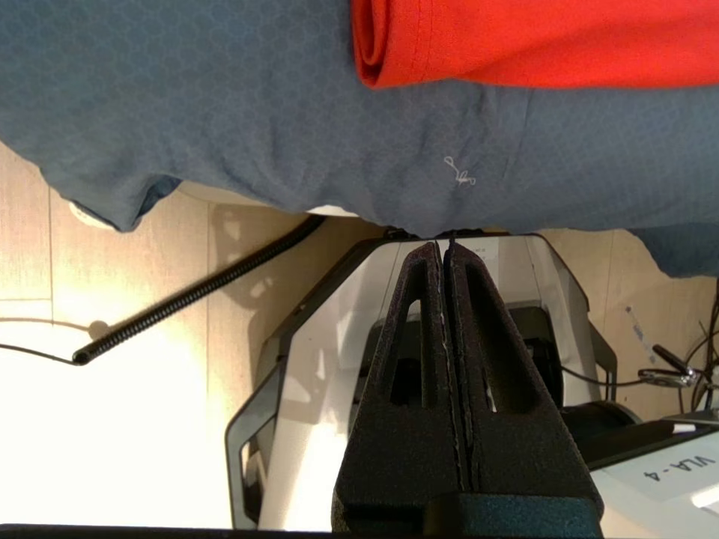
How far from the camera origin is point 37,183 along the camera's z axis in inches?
25.97

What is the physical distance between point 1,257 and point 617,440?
2.450ft

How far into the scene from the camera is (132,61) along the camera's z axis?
0.208 metres

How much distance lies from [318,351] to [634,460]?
1.103 feet

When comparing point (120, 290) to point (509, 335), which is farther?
point (120, 290)

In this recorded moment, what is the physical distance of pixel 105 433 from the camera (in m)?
0.744

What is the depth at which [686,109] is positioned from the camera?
27.6cm

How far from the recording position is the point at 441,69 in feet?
0.687

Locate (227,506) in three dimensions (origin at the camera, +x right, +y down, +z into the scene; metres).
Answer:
(-0.222, 0.402, 0.837)

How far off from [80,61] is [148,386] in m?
0.633

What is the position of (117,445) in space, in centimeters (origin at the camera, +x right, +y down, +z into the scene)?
(-36.0, 26.4, 75.2)

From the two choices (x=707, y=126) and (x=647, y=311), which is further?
(x=647, y=311)

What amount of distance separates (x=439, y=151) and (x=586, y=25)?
91 millimetres

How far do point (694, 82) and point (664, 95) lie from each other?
16mm

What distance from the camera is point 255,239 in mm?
752

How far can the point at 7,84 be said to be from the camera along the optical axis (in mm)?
218

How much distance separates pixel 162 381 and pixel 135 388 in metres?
0.038

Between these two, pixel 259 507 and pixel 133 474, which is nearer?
pixel 259 507

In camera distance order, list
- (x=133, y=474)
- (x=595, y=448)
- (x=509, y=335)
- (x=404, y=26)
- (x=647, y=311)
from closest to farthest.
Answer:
(x=509, y=335)
(x=404, y=26)
(x=595, y=448)
(x=133, y=474)
(x=647, y=311)

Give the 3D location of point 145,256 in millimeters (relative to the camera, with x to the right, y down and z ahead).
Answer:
(-299, -18, 713)

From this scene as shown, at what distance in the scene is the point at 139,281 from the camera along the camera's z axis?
2.355 ft

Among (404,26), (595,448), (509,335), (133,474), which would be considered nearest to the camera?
(509,335)

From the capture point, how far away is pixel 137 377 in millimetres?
742
